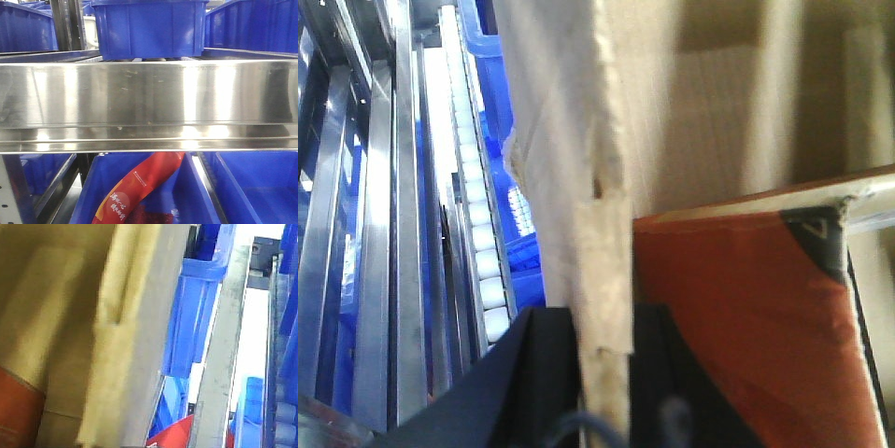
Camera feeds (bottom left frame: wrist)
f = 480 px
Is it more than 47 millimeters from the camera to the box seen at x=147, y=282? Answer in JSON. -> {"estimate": true}
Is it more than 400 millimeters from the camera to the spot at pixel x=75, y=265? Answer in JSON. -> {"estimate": false}
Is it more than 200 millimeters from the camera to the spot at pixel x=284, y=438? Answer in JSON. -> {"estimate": true}
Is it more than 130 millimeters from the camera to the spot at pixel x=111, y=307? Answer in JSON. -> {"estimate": false}
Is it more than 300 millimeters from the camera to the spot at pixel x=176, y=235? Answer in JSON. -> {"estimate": false}
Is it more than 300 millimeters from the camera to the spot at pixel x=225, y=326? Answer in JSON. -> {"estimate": true}
